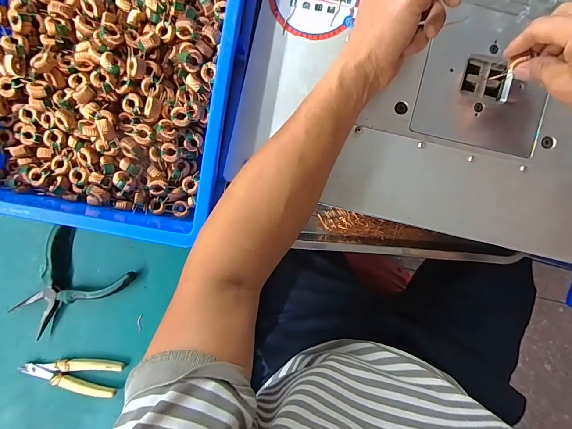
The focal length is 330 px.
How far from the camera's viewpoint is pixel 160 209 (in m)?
0.393

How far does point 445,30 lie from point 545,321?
3.756ft

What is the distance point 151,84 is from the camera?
35.0cm

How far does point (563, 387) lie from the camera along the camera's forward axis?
1.098 meters

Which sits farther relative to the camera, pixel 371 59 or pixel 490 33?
pixel 490 33

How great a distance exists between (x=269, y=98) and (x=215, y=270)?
190mm

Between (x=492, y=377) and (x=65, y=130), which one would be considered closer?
(x=65, y=130)

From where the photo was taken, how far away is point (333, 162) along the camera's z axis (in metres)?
0.335

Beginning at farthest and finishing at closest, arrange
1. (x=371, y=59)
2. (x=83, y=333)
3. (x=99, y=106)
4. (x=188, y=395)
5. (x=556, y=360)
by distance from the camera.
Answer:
(x=556, y=360) > (x=83, y=333) > (x=99, y=106) > (x=371, y=59) > (x=188, y=395)

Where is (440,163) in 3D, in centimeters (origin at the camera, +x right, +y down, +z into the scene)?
(16.5, -5.4, 35.8)

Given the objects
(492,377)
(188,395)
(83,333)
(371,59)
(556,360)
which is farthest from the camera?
(556,360)

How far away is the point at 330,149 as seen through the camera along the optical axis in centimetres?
32.2

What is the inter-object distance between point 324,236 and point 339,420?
27.1 centimetres

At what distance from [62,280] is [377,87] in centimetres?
42.3

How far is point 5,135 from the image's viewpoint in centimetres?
37.5

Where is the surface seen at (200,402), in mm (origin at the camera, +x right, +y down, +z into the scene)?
(-60, 132, 234)

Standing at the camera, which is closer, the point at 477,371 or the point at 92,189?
the point at 92,189

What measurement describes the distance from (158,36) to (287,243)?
252mm

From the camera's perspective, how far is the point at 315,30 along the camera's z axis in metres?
0.353

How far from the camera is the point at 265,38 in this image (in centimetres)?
35.5

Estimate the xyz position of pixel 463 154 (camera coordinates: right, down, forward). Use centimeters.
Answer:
(18.9, -6.4, 35.7)

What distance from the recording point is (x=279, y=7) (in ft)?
1.154

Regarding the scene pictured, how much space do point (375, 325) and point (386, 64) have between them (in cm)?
38.0
